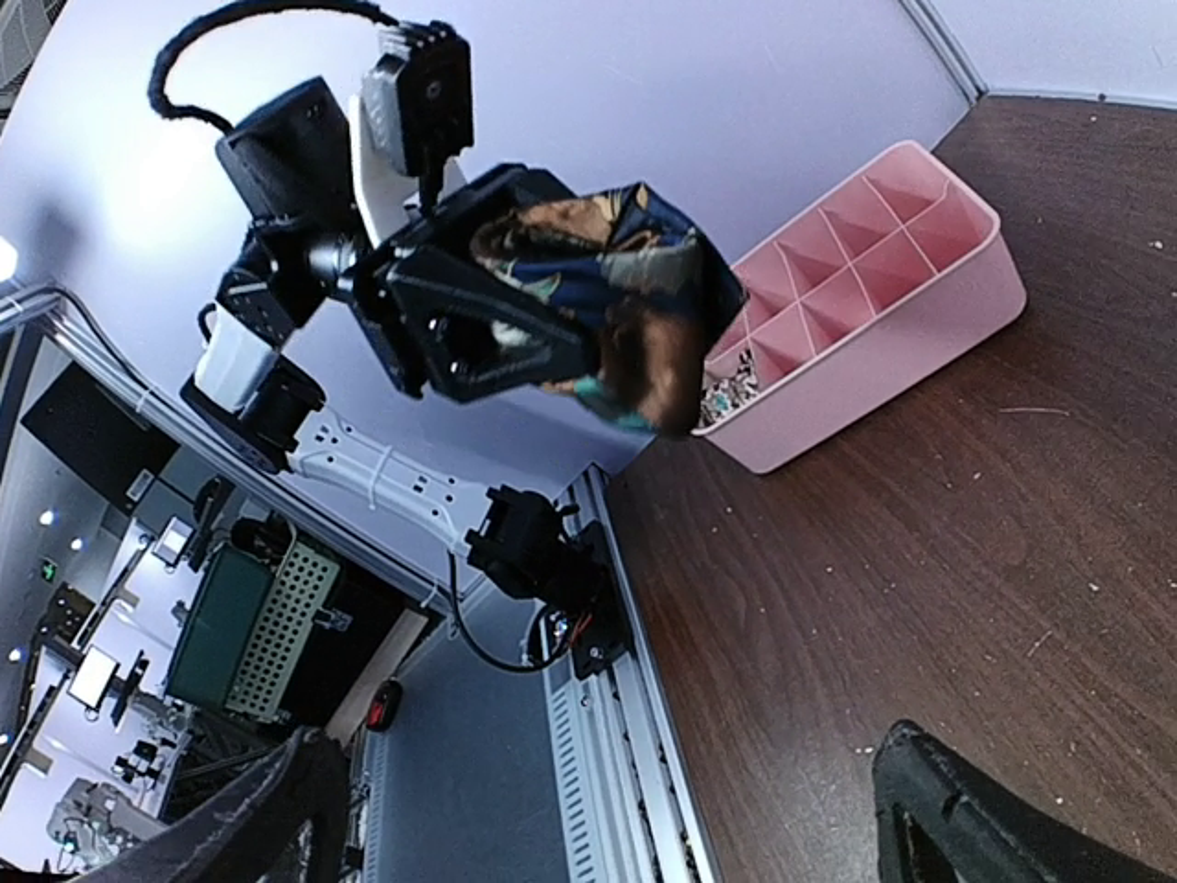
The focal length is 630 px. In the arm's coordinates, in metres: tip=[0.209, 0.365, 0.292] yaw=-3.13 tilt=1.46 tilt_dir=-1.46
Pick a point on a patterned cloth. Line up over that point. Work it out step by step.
Patterned cloth: at (615, 258)
Where the gripper would land: below the image
Error right in the image ~ 0.033 m
Error up in the image ~ 0.142 m
Image right, in the arm's axes = (cos(yaw), sin(yaw)) = (cos(-3.13), sin(-3.13)) = (-1.000, -0.012)
Image up, in the arm's axes = (-sin(yaw), cos(yaw)) = (0.012, -1.000)
Move = error right * image right + error up * image up = 0.033 * (-1.000, -0.012) + 0.142 * (0.012, -1.000) = (-0.031, -0.142) m
Goal = tip + move = (0.209, 0.365) + (-0.031, -0.142) = (0.178, 0.223) m
Length of the move = sqrt((-0.031)**2 + (-0.142)**2) = 0.145 m
Lined up to begin with (within 0.02 m)? 0.145 >= 0.02, so no
